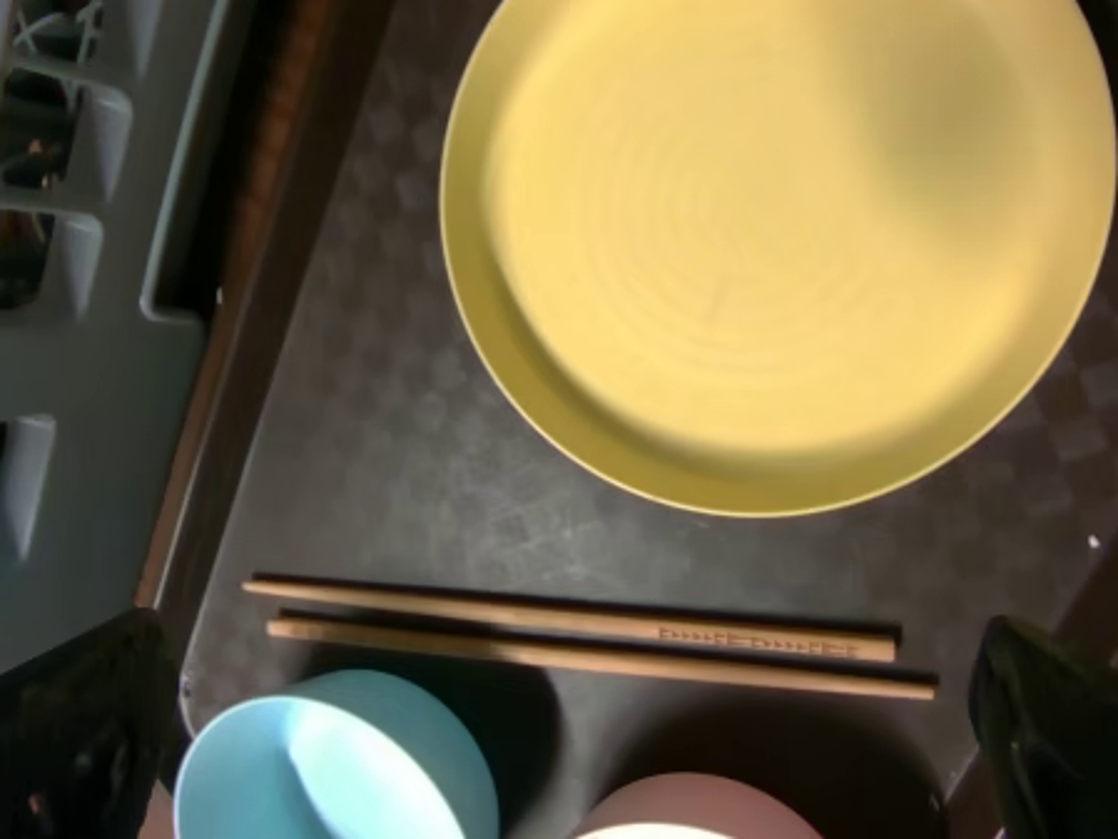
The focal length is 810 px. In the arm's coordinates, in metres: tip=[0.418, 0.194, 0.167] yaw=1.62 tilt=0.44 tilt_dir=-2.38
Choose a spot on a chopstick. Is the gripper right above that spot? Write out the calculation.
Chopstick: at (738, 636)
Spot straight below the gripper: (721, 447)
Offset right in the image ~ 0.007 m
Offset up in the image ~ -0.062 m
Image right, in the arm's axes = (cos(yaw), sin(yaw)) = (cos(1.62), sin(1.62)) = (-0.049, 0.999)
Image up, in the arm's axes = (-sin(yaw), cos(yaw)) = (-0.999, -0.049)
Move = offset right * image right + offset up * image up = 0.007 * (-0.049, 0.999) + (-0.062) * (-0.999, -0.049) = (0.062, 0.010) m
Goal = tip + move = (0.418, 0.194) + (0.062, 0.010) = (0.480, 0.204) m
Distance to move = sqrt(0.062**2 + 0.010**2) = 0.063 m
Lined up (within 0.02 m)? 0.063 >= 0.02, so no
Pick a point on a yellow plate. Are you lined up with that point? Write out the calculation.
Yellow plate: at (783, 155)
Spot straight below the gripper: (721, 447)
Offset right in the image ~ 0.016 m
Offset up in the image ~ 0.089 m
Image right, in the arm's axes = (cos(yaw), sin(yaw)) = (cos(1.62), sin(1.62)) = (-0.049, 0.999)
Image up, in the arm's axes = (-sin(yaw), cos(yaw)) = (-0.999, -0.049)
Move = offset right * image right + offset up * image up = 0.016 * (-0.049, 0.999) + 0.089 * (-0.999, -0.049) = (-0.090, 0.012) m
Goal = tip + move = (0.418, 0.194) + (-0.090, 0.012) = (0.328, 0.206) m
Distance to move = sqrt((-0.090)**2 + 0.012**2) = 0.091 m
Lined up (within 0.02 m)? 0.091 >= 0.02, so no
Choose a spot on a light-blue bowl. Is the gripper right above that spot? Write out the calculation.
Light-blue bowl: at (339, 760)
Spot straight below the gripper: (721, 447)
Offset right in the image ~ -0.146 m
Offset up in the image ~ -0.135 m
Image right, in the arm's axes = (cos(yaw), sin(yaw)) = (cos(1.62), sin(1.62)) = (-0.049, 0.999)
Image up, in the arm's axes = (-sin(yaw), cos(yaw)) = (-0.999, -0.049)
Move = offset right * image right + offset up * image up = -0.146 * (-0.049, 0.999) + (-0.135) * (-0.999, -0.049) = (0.142, -0.139) m
Goal = tip + move = (0.418, 0.194) + (0.142, -0.139) = (0.560, 0.055) m
Distance to move = sqrt(0.142**2 + (-0.139)**2) = 0.199 m
Lined up (within 0.02 m)? 0.199 >= 0.02, so no
